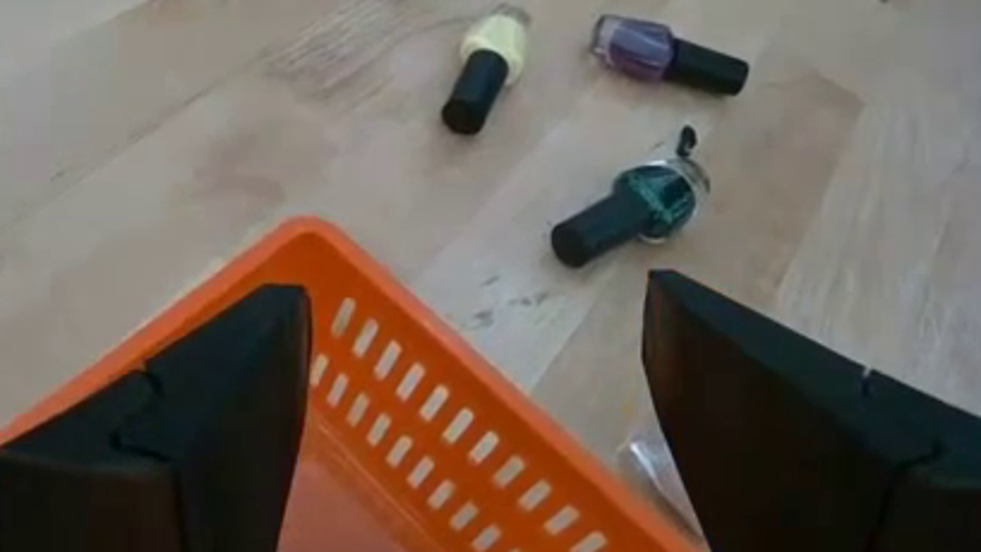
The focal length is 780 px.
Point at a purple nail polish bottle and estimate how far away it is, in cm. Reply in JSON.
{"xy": [639, 46], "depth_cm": 30.7}
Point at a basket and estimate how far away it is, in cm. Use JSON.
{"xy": [478, 488], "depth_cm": 17.4}
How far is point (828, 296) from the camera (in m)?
0.27
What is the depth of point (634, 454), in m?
0.22
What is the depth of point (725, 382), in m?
0.08
